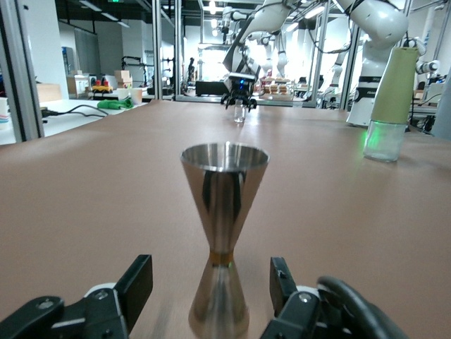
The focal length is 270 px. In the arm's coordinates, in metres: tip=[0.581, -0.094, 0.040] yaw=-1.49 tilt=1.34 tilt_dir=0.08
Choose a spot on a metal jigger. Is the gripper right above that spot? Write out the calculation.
Metal jigger: pixel (224, 172)
Spot straight below the gripper: (210, 276)
Gap right in the image ≈ 0.007 m
Gap up in the image ≈ -0.021 m (measured parallel to the ground, though from here the point appears above the landing spot)
Image right, in the arm's axes = (cos(yaw), sin(yaw)) = (cos(-1.49), sin(-1.49)) = (0.081, -0.997)
Image up, in the arm's axes = (-sin(yaw), cos(yaw)) = (0.997, 0.081)
Move = gap right · image right + gap up · image up = 0.007 · (0.081, -0.997) + (-0.021) · (0.997, 0.081) = (-0.020, -0.009) m
Goal = tip + move = (0.581, -0.094) + (-0.020, -0.009) = (0.561, -0.103) m
Length of the move = √((-0.020)² + (-0.009)²) = 0.022 m
Lined up (within 0.02 m)? 0.022 ≥ 0.02, so no
